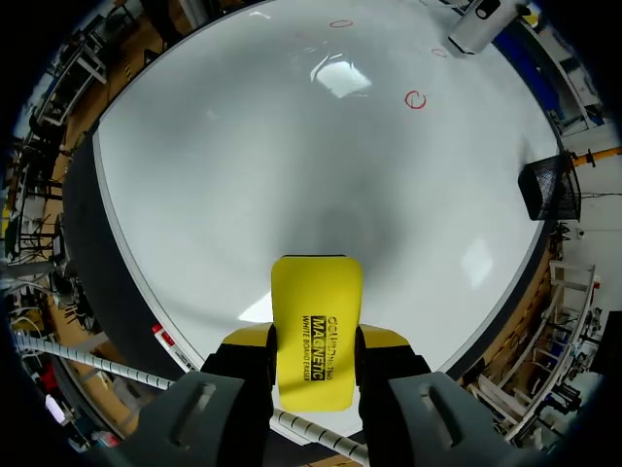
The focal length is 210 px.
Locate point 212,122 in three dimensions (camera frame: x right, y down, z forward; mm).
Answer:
(-100, -112, 156)

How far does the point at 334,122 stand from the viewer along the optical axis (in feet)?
0.530

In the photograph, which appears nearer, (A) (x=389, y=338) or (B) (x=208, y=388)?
(B) (x=208, y=388)

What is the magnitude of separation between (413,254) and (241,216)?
0.150m

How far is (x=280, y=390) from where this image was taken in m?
0.100

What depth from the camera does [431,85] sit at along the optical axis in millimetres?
167

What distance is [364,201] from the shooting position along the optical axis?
0.163m

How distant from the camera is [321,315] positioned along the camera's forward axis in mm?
103

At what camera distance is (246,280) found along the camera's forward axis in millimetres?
159

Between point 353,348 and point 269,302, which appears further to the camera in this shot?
point 269,302

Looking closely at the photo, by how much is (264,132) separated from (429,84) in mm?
205

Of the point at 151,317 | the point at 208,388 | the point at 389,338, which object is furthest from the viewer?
the point at 151,317

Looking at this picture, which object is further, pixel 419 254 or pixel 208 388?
pixel 419 254

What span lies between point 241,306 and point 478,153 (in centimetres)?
30.3

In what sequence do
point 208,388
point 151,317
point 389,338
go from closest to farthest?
point 208,388 < point 389,338 < point 151,317

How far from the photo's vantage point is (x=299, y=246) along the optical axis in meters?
0.161

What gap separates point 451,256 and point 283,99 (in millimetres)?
221

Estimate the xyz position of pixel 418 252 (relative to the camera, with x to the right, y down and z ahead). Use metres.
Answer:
(0.091, 0.013, 0.167)

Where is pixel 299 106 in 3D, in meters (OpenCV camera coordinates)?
(-0.015, -0.121, 0.160)

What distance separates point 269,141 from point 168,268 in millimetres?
148

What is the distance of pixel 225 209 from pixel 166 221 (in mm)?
66

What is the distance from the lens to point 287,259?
0.352ft

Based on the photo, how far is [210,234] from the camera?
15.7 centimetres
